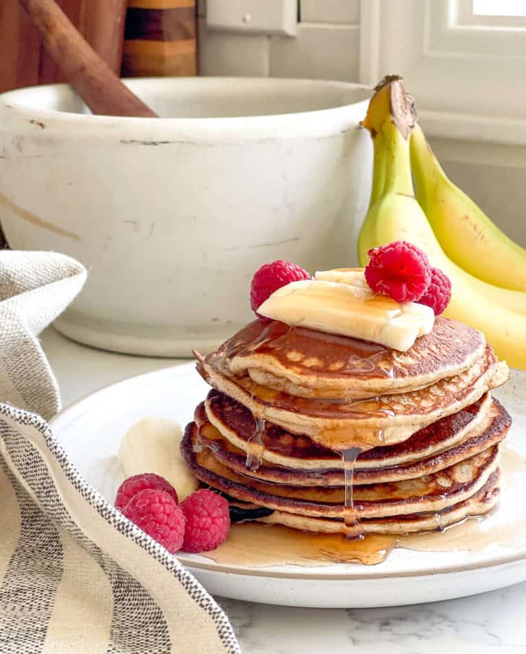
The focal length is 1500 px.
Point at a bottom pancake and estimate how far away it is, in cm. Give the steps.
Pixel: (400, 521)
Endpoints: (258, 521), (496, 502)
Size in the image = √((496 − 258)² + (521 − 502)²) = 239 px
True size ≈ 8.1 cm
Depth = focal length × true size / size in the image = 1500 × 8.1 / 239 = 50.8 cm
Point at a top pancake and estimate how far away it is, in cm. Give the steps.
Pixel: (346, 360)
Endpoints: (206, 360), (481, 354)
Size in the image = √((481 − 206)² + (360 − 354)²) = 275 px
True size ≈ 9.5 cm
Depth = focal length × true size / size in the image = 1500 × 9.5 / 275 = 51.8 cm
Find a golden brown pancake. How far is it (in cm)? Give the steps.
Pixel: (334, 496)
Endpoints: (197, 477), (477, 491)
Size in the image = √((477 − 197)² + (491 − 477)²) = 280 px
True size ≈ 9.6 cm
Depth = focal length × true size / size in the image = 1500 × 9.6 / 280 = 51.4 cm
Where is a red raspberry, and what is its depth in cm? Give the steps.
Pixel: (398, 271)
Endpoints: (370, 260), (429, 282)
Size in the image = √((429 − 370)² + (282 − 260)²) = 63 px
True size ≈ 2.2 cm
Depth = focal length × true size / size in the image = 1500 × 2.2 / 63 = 52.4 cm
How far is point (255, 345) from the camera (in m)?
0.53
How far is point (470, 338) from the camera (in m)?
0.54
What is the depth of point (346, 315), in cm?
51.4
